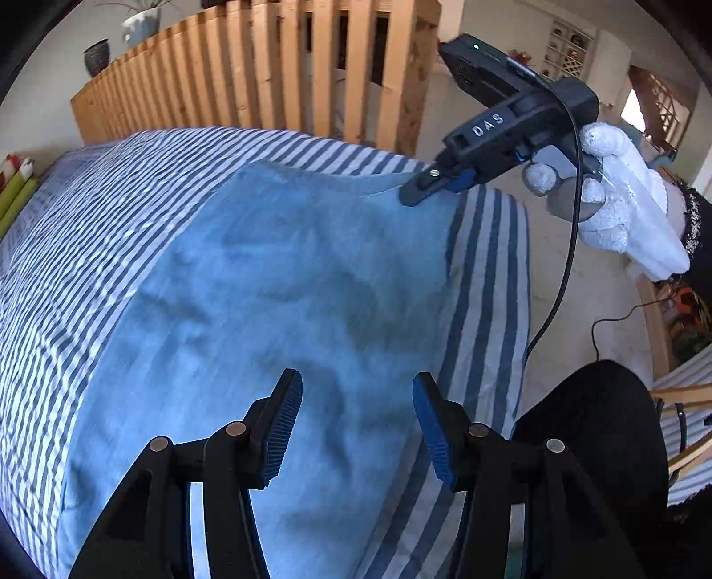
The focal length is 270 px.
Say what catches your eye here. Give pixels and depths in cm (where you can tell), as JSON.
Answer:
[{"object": "wooden slatted rail", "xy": [249, 85], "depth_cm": 33.5}, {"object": "black cable", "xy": [565, 276]}]

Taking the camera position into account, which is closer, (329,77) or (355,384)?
(355,384)

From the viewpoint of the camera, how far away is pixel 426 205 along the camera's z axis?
0.255 m

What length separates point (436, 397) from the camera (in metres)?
0.094

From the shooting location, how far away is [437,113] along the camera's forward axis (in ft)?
4.941

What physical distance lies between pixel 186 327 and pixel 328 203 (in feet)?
0.583

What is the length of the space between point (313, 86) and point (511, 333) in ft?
1.342

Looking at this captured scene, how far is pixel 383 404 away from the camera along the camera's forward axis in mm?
168

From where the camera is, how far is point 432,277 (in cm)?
22.2

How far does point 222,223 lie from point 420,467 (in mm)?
260

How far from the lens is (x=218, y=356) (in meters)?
0.177

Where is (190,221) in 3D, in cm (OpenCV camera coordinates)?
(-19.0, -9.4, 26.5)

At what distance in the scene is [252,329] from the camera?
189mm

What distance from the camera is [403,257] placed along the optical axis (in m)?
0.230

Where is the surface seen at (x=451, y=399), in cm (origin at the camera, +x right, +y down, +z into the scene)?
(6.8, 6.8, 17.9)

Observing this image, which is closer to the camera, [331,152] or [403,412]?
[403,412]

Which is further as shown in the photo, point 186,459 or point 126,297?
point 126,297

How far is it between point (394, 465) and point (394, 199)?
0.233 m
